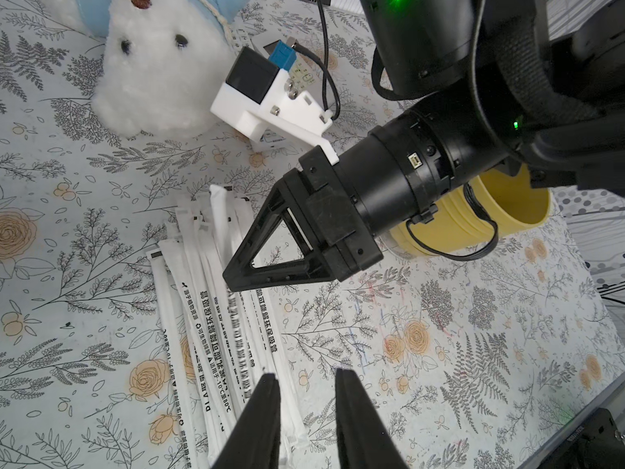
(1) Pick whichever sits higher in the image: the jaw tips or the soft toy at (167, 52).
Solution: The soft toy at (167, 52).
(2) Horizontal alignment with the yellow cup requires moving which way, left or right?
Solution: Right.
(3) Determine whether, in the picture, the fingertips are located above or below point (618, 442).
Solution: Above.
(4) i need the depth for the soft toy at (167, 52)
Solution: Around 232 mm.
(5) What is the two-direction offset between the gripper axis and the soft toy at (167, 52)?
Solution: Left: 115 mm, then up: 106 mm.
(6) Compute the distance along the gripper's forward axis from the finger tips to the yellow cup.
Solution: Around 222 mm.
